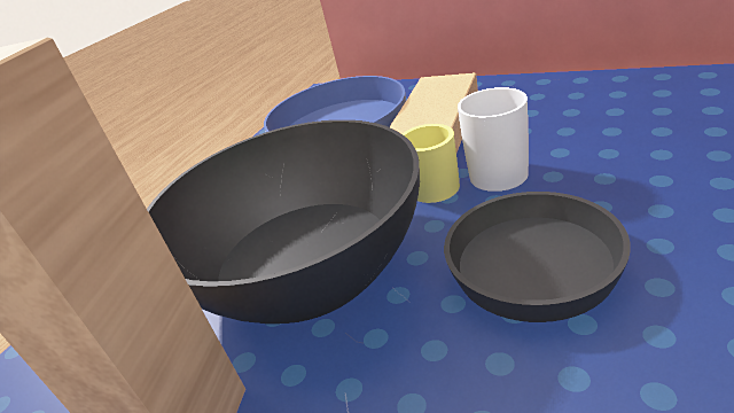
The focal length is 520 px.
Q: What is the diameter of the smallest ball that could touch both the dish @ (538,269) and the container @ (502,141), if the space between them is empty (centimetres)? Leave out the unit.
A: 3
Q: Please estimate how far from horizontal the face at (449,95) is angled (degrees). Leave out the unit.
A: 0
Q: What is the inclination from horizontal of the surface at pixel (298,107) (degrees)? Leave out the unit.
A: 85
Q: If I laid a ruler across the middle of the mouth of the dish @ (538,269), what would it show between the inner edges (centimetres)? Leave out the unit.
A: 8
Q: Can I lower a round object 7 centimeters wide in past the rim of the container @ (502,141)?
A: no
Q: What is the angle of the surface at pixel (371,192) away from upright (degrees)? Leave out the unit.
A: 36
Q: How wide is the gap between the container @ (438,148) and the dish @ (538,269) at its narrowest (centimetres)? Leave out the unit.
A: 4
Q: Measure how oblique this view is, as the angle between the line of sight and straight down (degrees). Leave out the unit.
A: 57
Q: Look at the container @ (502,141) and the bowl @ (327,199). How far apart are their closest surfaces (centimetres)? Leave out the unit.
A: 4
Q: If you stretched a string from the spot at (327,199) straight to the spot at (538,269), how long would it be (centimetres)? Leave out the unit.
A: 15
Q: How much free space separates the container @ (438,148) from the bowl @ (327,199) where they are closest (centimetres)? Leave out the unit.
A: 1
